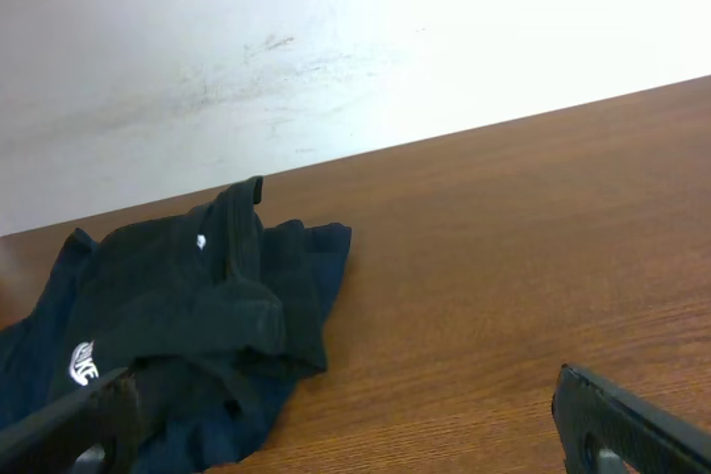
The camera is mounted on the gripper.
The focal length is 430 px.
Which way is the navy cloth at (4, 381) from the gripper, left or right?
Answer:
Pretty sure it's left.
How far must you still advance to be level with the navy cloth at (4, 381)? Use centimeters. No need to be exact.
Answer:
About 17 centimeters along the axis.
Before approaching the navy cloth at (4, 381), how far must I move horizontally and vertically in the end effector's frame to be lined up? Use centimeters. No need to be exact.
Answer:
It's 26 centimeters left and 16 centimeters down.
